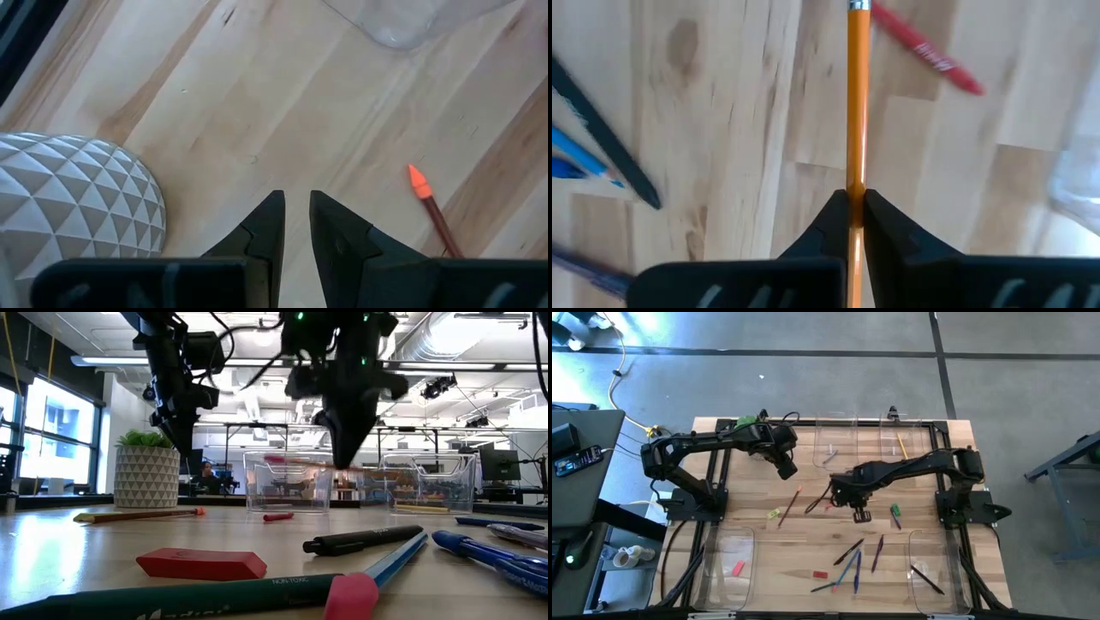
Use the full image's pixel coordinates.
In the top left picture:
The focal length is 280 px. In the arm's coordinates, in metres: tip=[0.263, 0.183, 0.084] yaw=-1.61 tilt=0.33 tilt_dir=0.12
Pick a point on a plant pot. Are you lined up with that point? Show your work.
Plant pot: pixel (78, 197)
Where the gripper would land: (297, 180)
Offset right in the picture ≈ -0.101 m
Offset up in the picture ≈ 0.000 m
Picture right, in the arm's axes = (cos(yaw), sin(yaw)) = (cos(-1.61), sin(-1.61)) = (-0.039, -0.999)
Picture up, in the arm's axes = (-sin(yaw), cos(yaw)) = (0.999, -0.039)
Move = offset right · picture right + offset up · picture up = -0.101 · (-0.039, -0.999) + 0.000 · (0.999, -0.039) = (0.004, 0.101) m
Goal = tip + move = (0.263, 0.183) + (0.004, 0.101) = (0.267, 0.284) m
Distance to move = √(0.004² + 0.101²) = 0.101 m
Lined up (within 0.02 m)? 0.101 ≥ 0.02, so no
